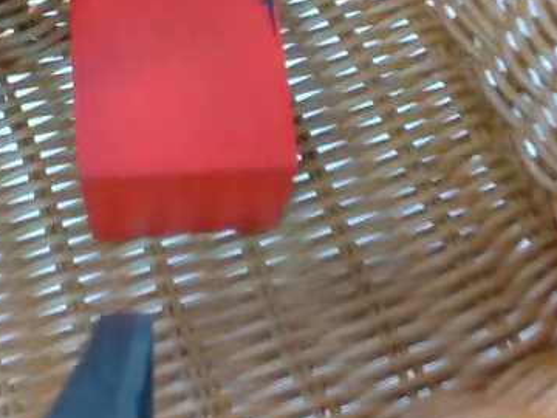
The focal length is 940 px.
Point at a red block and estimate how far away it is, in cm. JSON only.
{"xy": [183, 99], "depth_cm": 23.4}
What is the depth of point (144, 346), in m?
0.10
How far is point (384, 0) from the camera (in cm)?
32.8
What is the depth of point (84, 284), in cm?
29.2
